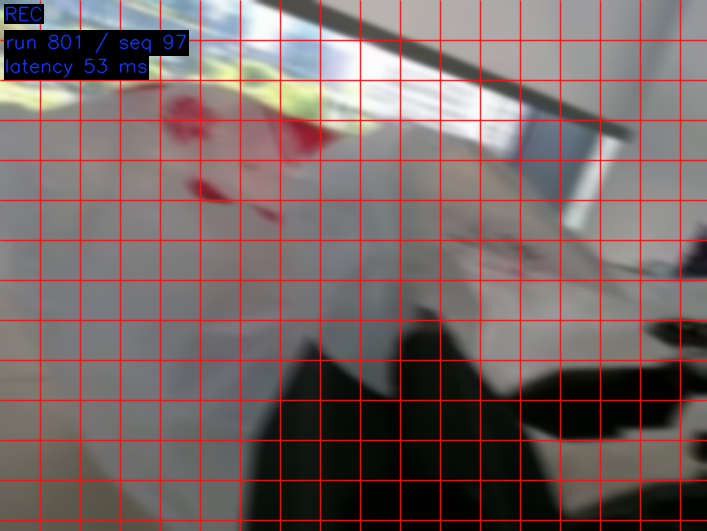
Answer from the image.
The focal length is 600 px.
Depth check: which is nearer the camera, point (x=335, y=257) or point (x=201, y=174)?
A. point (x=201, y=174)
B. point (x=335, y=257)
B
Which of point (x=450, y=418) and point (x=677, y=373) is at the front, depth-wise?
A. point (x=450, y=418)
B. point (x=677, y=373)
A
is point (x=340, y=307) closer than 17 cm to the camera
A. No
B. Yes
B
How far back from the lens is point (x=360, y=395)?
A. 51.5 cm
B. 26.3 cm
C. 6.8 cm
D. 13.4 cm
C
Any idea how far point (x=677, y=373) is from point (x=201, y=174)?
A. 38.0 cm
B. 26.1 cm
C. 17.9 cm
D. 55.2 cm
C
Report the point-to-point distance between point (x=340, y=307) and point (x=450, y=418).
1.9 cm
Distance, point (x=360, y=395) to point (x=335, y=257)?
1.9 cm
